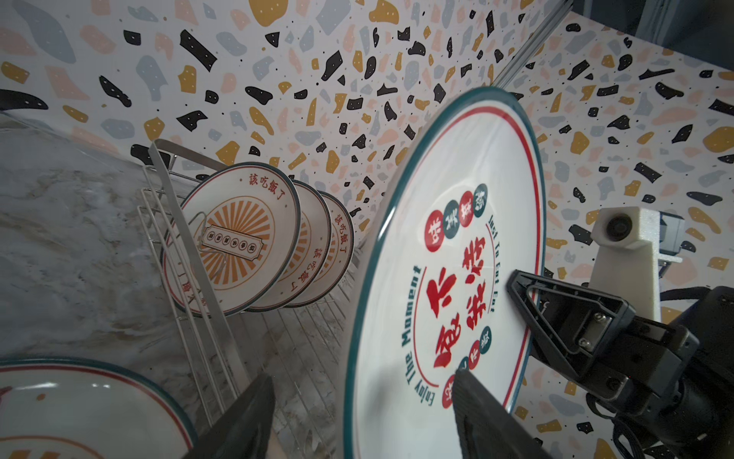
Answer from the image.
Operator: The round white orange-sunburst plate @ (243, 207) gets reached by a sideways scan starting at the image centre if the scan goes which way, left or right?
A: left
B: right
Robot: A
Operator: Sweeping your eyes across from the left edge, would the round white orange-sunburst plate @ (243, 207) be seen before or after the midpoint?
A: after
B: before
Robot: B
